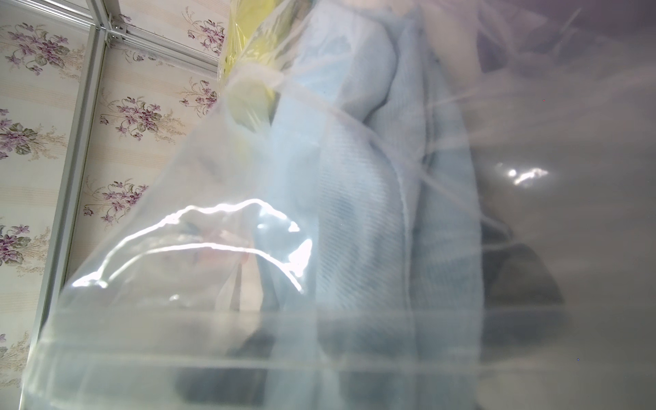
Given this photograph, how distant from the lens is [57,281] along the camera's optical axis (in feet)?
1.641

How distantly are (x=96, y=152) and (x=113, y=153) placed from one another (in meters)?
0.031

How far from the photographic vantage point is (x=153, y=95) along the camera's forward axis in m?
0.670

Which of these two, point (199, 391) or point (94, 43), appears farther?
point (94, 43)

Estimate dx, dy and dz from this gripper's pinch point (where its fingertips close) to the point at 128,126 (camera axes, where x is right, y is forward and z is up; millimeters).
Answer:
(-555, 536, 249)

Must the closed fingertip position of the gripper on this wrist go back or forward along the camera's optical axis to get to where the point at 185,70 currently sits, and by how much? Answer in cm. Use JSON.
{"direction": "forward", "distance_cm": 62.9}

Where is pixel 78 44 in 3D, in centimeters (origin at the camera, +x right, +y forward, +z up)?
(-65.3, 59.5, 38.4)

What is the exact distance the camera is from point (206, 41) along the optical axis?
0.682 m

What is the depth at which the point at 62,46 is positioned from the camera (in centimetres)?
57.9

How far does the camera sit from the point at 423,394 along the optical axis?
0.204 feet

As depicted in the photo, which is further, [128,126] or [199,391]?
[128,126]

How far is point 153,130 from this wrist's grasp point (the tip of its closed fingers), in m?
0.800

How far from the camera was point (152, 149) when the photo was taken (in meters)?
0.654

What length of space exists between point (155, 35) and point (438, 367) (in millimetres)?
936

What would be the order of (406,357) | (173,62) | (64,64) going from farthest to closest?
(173,62) → (64,64) → (406,357)

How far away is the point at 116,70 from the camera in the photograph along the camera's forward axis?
0.632 m

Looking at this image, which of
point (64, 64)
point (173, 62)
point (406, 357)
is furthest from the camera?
point (173, 62)

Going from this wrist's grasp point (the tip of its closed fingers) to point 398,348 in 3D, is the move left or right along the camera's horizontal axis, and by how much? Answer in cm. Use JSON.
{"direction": "right", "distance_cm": 1.8}

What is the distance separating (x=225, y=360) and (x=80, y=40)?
92.0 cm

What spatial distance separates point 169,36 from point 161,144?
0.291 meters

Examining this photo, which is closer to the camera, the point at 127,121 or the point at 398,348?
the point at 398,348

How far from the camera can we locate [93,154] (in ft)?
1.922

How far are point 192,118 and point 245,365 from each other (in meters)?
0.816

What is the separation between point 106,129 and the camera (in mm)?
606

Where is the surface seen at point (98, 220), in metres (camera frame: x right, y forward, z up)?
(-0.581, 0.574, -0.039)

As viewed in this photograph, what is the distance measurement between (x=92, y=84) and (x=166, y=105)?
0.155m

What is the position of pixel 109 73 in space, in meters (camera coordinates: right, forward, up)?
(-0.600, 0.623, 0.329)
